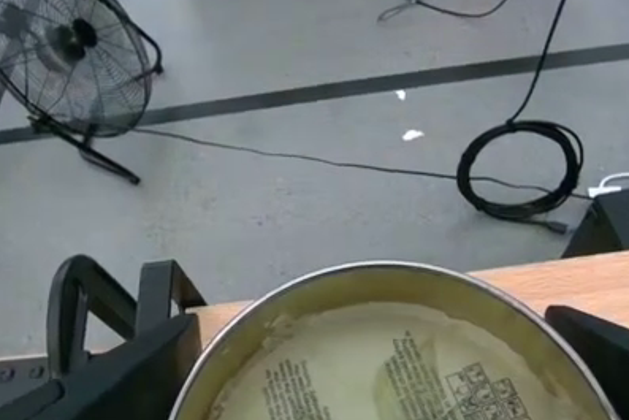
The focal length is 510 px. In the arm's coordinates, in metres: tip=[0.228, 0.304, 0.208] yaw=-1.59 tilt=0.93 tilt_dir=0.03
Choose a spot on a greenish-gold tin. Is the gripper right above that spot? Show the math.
Greenish-gold tin: pixel (388, 400)
Where the gripper would land: (368, 327)
Offset right in the image ~ 0.003 m
Offset up in the image ~ -0.015 m
Image right, in the arm's axes = (cos(yaw), sin(yaw)) = (cos(-1.59), sin(-1.59)) = (-0.019, -1.000)
Image up, in the arm's axes = (-sin(yaw), cos(yaw)) = (1.000, -0.019)
Move = offset right * image right + offset up * image up = 0.003 * (-0.019, -1.000) + (-0.015) * (1.000, -0.019) = (-0.015, -0.003) m
Target = tip + move = (0.228, 0.304) + (-0.015, -0.003) = (0.213, 0.301) m
Distance to move = sqrt((-0.015)**2 + (-0.003)**2) = 0.015 m
Lined up (within 0.02 m)? 0.015 < 0.02, so yes
